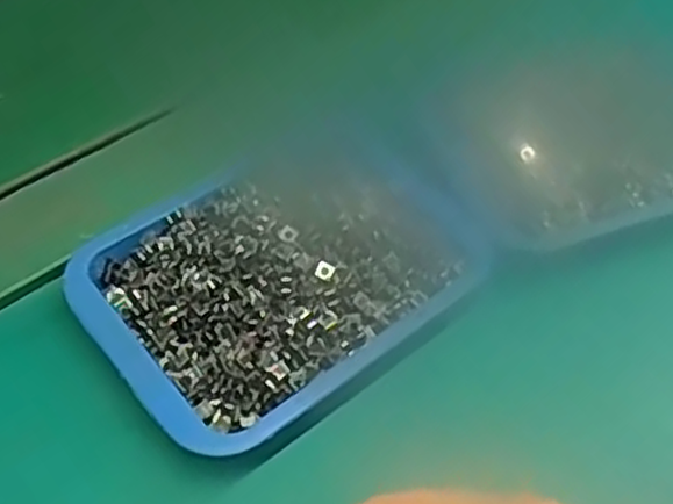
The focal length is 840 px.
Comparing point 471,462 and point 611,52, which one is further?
point 611,52

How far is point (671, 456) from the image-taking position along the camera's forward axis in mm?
339

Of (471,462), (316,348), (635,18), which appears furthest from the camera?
(635,18)

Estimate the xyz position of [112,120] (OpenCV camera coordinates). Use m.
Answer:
(-0.121, -0.071, 0.459)

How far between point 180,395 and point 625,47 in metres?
0.933

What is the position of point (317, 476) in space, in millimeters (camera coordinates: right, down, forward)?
(-9, 112, 422)

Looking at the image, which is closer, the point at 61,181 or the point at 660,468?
the point at 660,468

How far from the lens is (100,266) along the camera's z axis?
1.174 ft

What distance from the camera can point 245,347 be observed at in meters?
0.324

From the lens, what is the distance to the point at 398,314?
0.342 m

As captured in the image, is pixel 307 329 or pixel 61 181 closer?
pixel 307 329

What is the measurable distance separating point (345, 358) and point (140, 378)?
79 mm

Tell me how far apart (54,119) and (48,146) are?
1.8cm

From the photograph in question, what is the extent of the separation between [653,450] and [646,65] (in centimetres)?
83.7

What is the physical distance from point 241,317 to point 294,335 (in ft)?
0.072

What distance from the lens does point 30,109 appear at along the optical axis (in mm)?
444

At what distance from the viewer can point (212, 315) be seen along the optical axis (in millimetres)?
331

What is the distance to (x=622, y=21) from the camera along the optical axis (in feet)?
3.494

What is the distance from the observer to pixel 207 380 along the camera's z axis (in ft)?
1.053

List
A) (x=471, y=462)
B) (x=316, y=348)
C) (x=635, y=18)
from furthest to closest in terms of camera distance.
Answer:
(x=635, y=18) → (x=471, y=462) → (x=316, y=348)

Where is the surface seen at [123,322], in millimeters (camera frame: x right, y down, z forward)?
(-84, 28, 337)

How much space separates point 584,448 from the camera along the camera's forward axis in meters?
0.357

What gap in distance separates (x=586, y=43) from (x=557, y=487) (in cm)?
88.7
